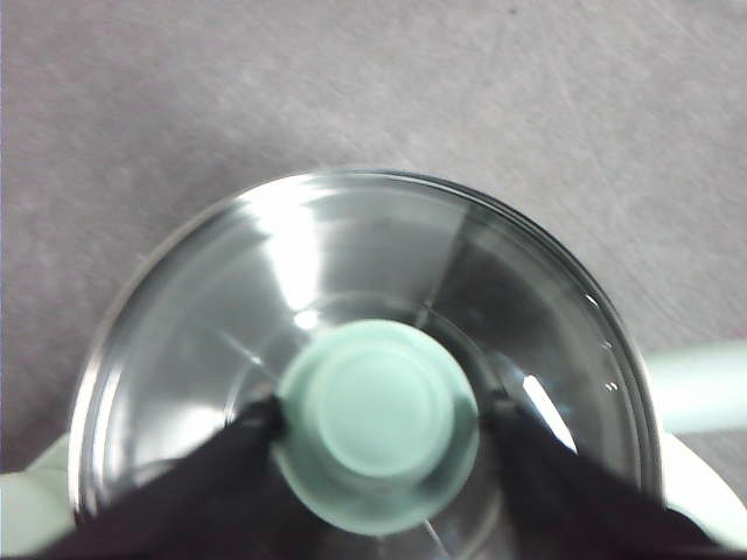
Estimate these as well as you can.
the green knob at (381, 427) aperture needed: 4.6 centimetres
